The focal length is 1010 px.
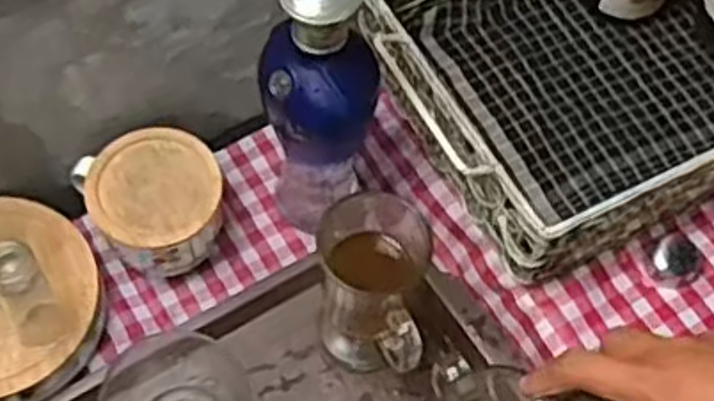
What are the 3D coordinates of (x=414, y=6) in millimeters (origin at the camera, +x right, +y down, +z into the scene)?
(47, -158, 816)

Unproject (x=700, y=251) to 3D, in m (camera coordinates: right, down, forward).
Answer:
(0.253, 0.037, 0.750)

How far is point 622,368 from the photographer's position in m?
0.488

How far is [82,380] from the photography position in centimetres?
73.4

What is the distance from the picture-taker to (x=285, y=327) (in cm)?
76.0

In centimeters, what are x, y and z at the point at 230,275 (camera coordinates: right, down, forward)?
(-9.9, 5.9, 78.5)

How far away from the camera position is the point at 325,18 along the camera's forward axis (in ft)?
1.972

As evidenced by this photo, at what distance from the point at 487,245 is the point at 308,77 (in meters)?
0.203

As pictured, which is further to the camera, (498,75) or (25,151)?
(498,75)

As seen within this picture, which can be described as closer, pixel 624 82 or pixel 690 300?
pixel 690 300

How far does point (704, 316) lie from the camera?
28.59 inches

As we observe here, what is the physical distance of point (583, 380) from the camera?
0.504 meters

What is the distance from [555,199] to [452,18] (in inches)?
7.09

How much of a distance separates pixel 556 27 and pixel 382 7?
18.0 cm

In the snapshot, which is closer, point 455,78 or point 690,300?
point 690,300

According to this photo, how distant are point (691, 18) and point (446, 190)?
26.1 centimetres

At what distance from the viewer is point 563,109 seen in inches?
32.09

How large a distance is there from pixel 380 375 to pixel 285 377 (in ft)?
0.234

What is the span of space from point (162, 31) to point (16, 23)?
0.107 metres

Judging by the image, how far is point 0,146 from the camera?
72.1cm

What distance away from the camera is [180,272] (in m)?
0.773
